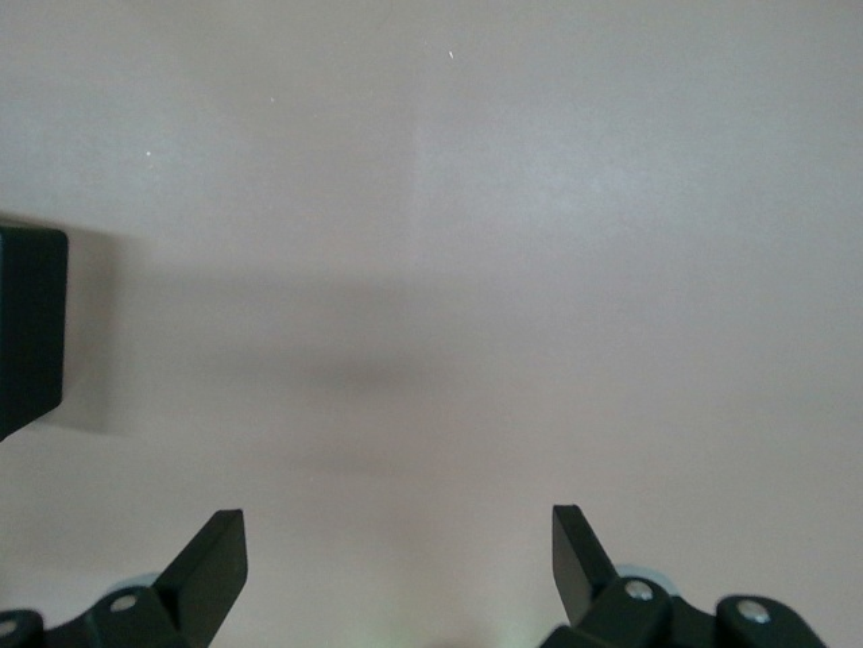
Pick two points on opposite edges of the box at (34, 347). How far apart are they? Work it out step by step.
True span ≈ 22.3 cm
Edge pixels: (34, 226), (34, 420)
Span in pixels = 420 − 226 = 194 px
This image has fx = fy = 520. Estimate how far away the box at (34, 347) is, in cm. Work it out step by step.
Distance = focal length × true span ÷ span in pixels = 520 × 22.3 ÷ 194 = 59.8 cm
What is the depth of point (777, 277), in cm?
55.7
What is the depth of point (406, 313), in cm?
59.4
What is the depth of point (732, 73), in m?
0.522
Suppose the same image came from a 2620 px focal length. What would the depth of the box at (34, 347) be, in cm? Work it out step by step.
Distance = focal length × true span ÷ span in pixels = 2620 × 22.3 ÷ 194 = 301.2 cm
